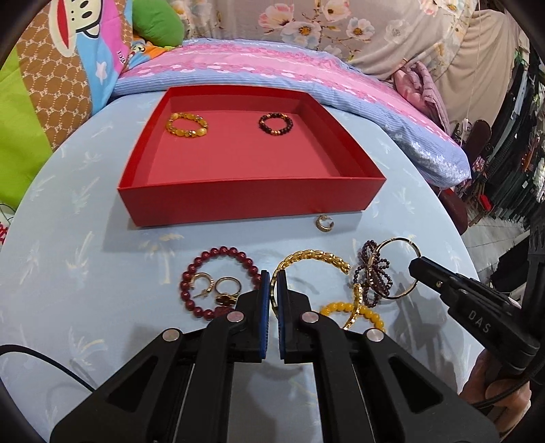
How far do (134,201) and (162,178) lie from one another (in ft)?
0.242

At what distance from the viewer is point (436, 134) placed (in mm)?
566

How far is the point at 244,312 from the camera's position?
81 mm

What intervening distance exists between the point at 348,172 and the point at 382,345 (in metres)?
0.223

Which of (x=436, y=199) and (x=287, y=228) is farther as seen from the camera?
(x=436, y=199)

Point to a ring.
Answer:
(228, 288)

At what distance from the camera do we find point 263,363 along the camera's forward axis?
120 mm

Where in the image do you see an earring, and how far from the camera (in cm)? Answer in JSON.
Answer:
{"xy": [203, 283], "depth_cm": 14.9}

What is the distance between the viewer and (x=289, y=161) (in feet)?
0.844

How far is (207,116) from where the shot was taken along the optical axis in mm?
295

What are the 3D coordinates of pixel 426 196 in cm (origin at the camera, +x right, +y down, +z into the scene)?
(26.9, -4.4, 29.2)

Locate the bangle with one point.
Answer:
(397, 239)

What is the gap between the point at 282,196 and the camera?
172 mm

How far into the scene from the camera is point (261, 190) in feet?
0.528

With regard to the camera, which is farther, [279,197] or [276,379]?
[279,197]

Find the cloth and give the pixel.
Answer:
(85,273)

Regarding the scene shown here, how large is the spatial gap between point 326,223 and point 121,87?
0.538 metres

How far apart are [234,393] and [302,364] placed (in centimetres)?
5.3

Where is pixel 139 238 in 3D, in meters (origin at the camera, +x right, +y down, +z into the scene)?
(-0.118, 0.015, 0.158)

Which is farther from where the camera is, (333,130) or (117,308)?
(333,130)

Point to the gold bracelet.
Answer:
(317, 256)

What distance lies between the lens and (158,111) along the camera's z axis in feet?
0.708

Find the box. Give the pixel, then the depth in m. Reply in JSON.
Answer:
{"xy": [238, 201], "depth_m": 0.166}
